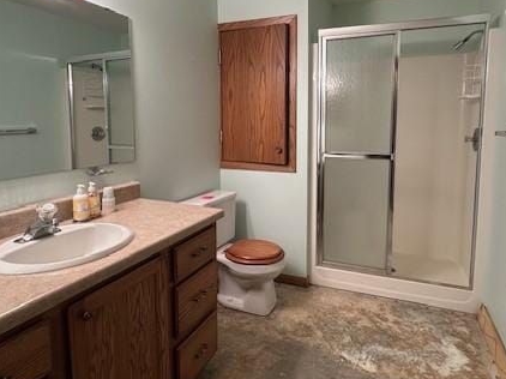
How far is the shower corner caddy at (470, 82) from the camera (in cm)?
253.5
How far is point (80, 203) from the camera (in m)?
1.384
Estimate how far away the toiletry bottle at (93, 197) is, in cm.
144.0
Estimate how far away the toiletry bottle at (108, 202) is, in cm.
151.7
